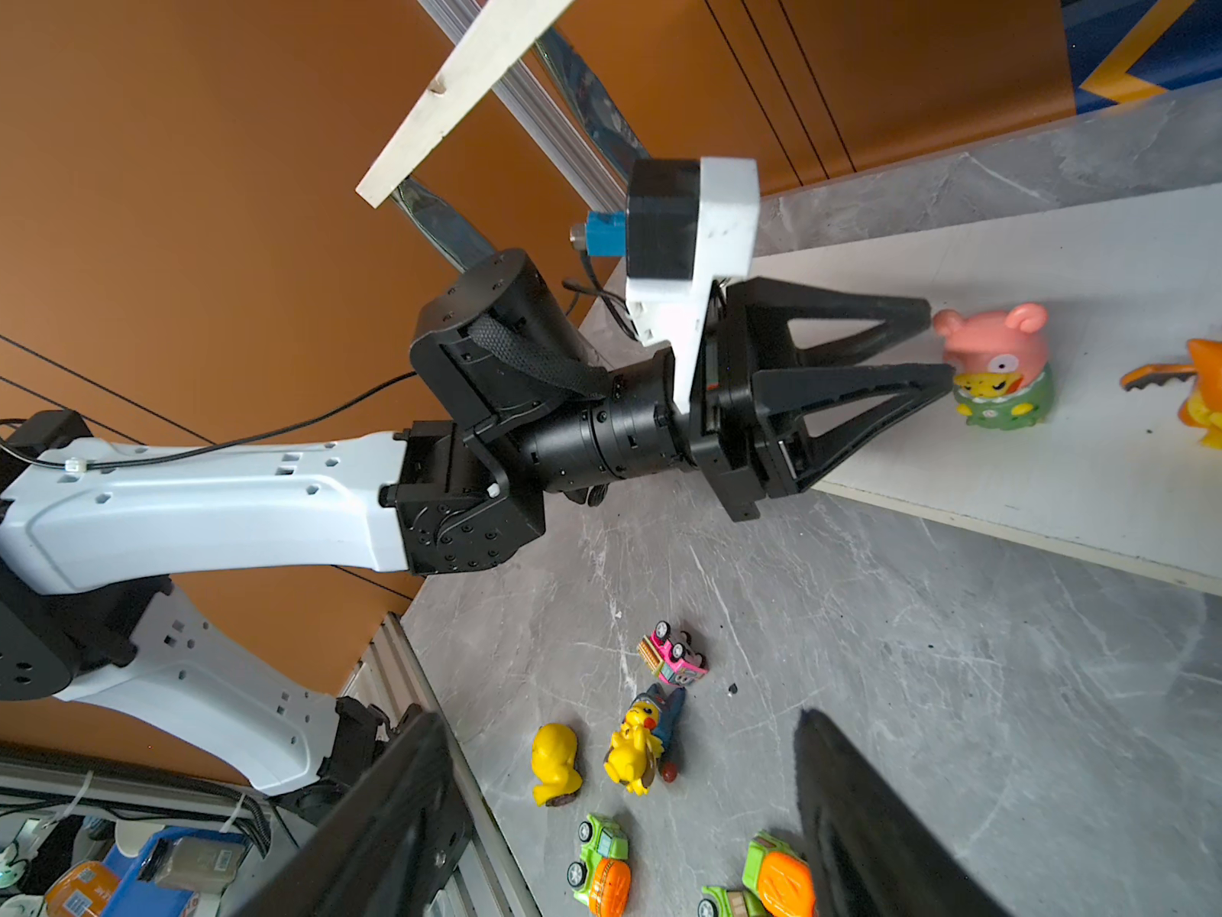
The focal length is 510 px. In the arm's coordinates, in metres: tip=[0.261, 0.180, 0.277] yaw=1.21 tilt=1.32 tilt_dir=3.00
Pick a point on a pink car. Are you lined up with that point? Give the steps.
Pink car: pixel (674, 663)
Spot straight below the gripper: (975, 878)
Offset right in the image ~ -0.144 m
Offset up in the image ~ 0.126 m
Image right, in the arm's axes = (cos(yaw), sin(yaw)) = (cos(1.21), sin(1.21)) = (0.353, 0.936)
Image up, in the arm's axes = (-sin(yaw), cos(yaw)) = (-0.936, 0.353)
Move = offset right * image right + offset up * image up = -0.144 * (0.353, 0.936) + 0.126 * (-0.936, 0.353) = (-0.169, -0.090) m
Goal = tip + move = (0.261, 0.180) + (-0.169, -0.090) = (0.092, 0.090) m
Distance to move = sqrt((-0.169)**2 + (-0.090)**2) = 0.191 m
Lined up (within 0.02 m)? 0.191 >= 0.02, so no
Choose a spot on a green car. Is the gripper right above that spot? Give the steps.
Green car: pixel (598, 873)
Spot straight below the gripper: (975, 878)
Offset right in the image ~ -0.216 m
Offset up in the image ~ 0.016 m
Image right, in the arm's axes = (cos(yaw), sin(yaw)) = (cos(1.21), sin(1.21)) = (0.353, 0.936)
Image up, in the arm's axes = (-sin(yaw), cos(yaw)) = (-0.936, 0.353)
Move = offset right * image right + offset up * image up = -0.216 * (0.353, 0.936) + 0.016 * (-0.936, 0.353) = (-0.091, -0.197) m
Goal = tip + move = (0.261, 0.180) + (-0.091, -0.197) = (0.170, -0.017) m
Distance to move = sqrt((-0.091)**2 + (-0.197)**2) = 0.217 m
Lined up (within 0.02 m)? 0.217 >= 0.02, so no
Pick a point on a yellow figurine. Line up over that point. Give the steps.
Yellow figurine: pixel (552, 756)
Spot straight below the gripper: (975, 878)
Offset right in the image ~ -0.264 m
Offset up in the image ~ 0.088 m
Image right, in the arm's axes = (cos(yaw), sin(yaw)) = (cos(1.21), sin(1.21)) = (0.353, 0.936)
Image up, in the arm's axes = (-sin(yaw), cos(yaw)) = (-0.936, 0.353)
Move = offset right * image right + offset up * image up = -0.264 * (0.353, 0.936) + 0.088 * (-0.936, 0.353) = (-0.176, -0.216) m
Goal = tip + move = (0.261, 0.180) + (-0.176, -0.216) = (0.085, -0.036) m
Distance to move = sqrt((-0.176)**2 + (-0.216)**2) = 0.279 m
Lined up to begin with (within 0.02 m)? 0.279 >= 0.02, so no
